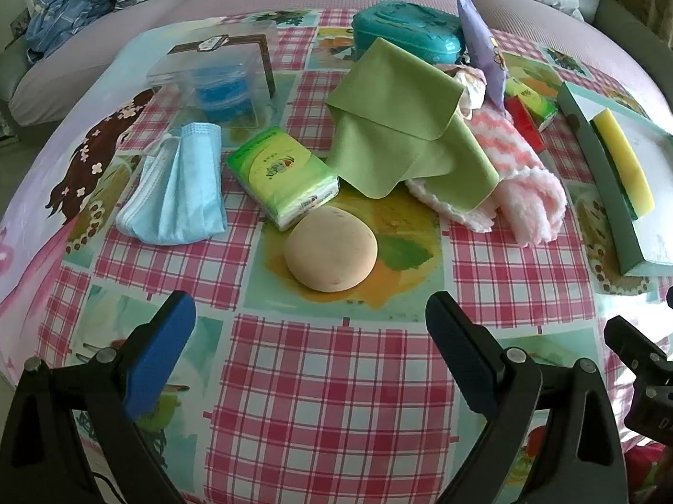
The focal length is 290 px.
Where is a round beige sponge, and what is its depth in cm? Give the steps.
Position in the image: (332, 250)
Opposite edges: (297, 224), (364, 279)
Apparent size = sqrt((364 - 297)**2 + (279 - 224)**2) = 87 px
True size ~ 4.8 cm
Depth = focal length * true size / apparent size = 290 * 4.8 / 87 = 16.0 cm
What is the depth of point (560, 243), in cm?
15.6
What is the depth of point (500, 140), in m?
0.163
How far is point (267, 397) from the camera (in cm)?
12.7
